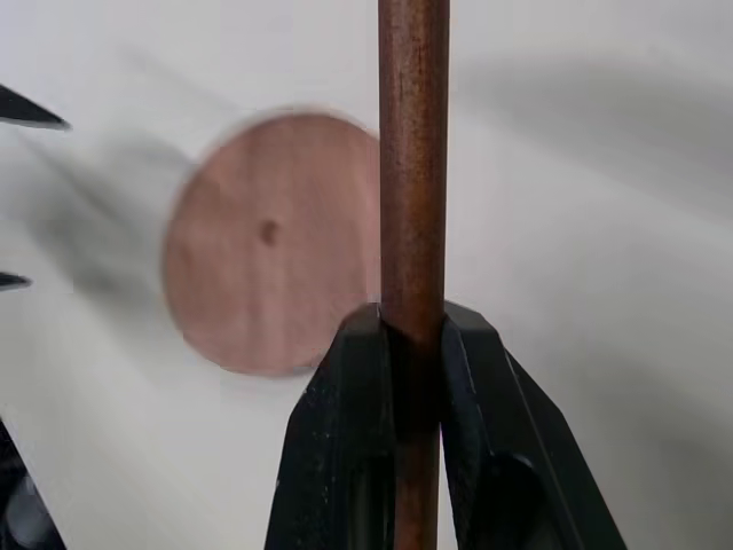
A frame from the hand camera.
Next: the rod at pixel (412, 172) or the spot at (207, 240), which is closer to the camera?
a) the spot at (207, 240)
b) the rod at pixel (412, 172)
b

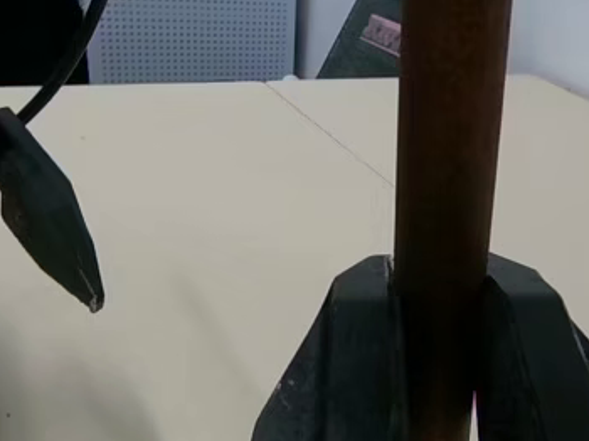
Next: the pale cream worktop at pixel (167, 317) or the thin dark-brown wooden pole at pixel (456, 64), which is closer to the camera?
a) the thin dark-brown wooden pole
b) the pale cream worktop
a

